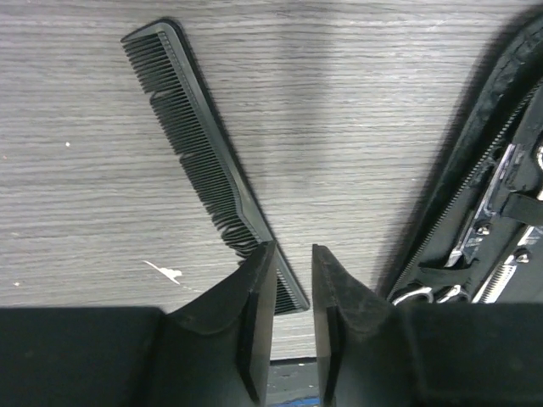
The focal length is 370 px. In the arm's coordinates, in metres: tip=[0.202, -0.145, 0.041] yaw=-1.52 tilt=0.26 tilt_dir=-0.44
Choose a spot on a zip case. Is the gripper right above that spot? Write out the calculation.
Zip case: pixel (537, 224)
Where the gripper would land: (283, 202)
Offset right in the picture ≈ 0.130 m
Offset up in the picture ≈ -0.016 m
Picture right, in the arm's axes = (cos(yaw), sin(yaw)) = (cos(-1.52), sin(-1.52)) = (0.051, -0.999)
Picture up, in the arm's axes = (-sin(yaw), cos(yaw)) = (0.999, 0.051)
Move = offset right × picture right + offset up × picture up = 0.130 × (0.051, -0.999) + (-0.016) × (0.999, 0.051) = (-0.009, -0.131) m
Goal = tip + move = (0.202, -0.145) + (-0.009, -0.131) = (0.193, -0.276) m
Length of the move = √((-0.009)² + (-0.131)²) = 0.131 m
Lined up (within 0.02 m)? 0.131 ≥ 0.02, so no
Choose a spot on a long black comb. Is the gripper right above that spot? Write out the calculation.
Long black comb: pixel (157, 48)
Where the gripper would land: (283, 202)
Offset right in the picture ≈ -0.042 m
Offset up in the picture ≈ 0.072 m
Picture right, in the arm's axes = (cos(yaw), sin(yaw)) = (cos(-1.52), sin(-1.52)) = (0.051, -0.999)
Picture up, in the arm's axes = (-sin(yaw), cos(yaw)) = (0.999, 0.051)
Move = offset right × picture right + offset up × picture up = -0.042 × (0.051, -0.999) + 0.072 × (0.999, 0.051) = (0.070, 0.046) m
Goal = tip + move = (0.202, -0.145) + (0.070, 0.046) = (0.272, -0.099) m
Length of the move = √(0.070² + 0.046²) = 0.084 m
Lined up (within 0.02 m)? 0.084 ≥ 0.02, so no
